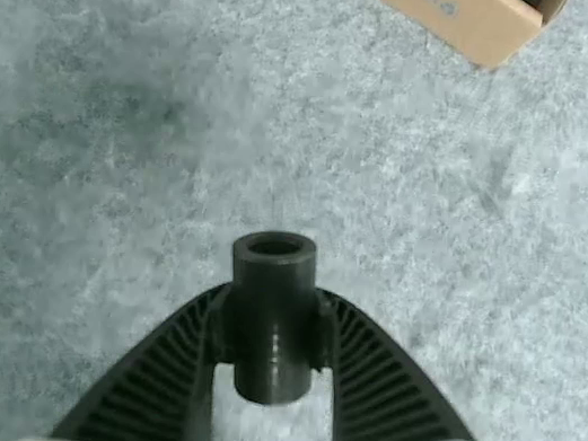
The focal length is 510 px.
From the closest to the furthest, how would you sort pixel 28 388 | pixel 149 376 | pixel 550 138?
pixel 149 376
pixel 28 388
pixel 550 138

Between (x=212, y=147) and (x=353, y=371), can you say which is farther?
(x=212, y=147)

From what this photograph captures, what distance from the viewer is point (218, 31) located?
252 mm

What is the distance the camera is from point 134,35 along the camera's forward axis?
249 millimetres

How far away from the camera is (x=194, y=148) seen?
0.244 meters

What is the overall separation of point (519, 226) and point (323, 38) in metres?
0.136

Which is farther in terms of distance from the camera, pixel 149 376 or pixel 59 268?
pixel 59 268

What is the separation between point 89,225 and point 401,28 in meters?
0.183

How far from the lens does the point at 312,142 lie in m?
0.248

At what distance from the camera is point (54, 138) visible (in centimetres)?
24.0

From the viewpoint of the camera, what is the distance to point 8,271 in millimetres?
231

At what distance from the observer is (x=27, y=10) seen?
24.6cm

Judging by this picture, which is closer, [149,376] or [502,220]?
[149,376]

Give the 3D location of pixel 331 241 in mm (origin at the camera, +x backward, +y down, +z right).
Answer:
(-244, 10, 18)

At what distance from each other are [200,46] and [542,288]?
0.677 ft

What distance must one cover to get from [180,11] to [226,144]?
0.072 m

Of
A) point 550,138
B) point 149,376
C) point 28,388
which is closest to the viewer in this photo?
point 149,376

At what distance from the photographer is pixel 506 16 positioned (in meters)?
0.222

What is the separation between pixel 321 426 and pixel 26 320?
0.139m

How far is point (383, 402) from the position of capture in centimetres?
9.0

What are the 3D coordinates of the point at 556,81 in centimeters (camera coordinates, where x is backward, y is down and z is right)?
(-26.5, -7.3, 13.9)

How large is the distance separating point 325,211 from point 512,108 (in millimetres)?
113

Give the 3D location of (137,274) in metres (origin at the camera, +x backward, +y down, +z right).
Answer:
(-0.235, 0.025, -0.072)
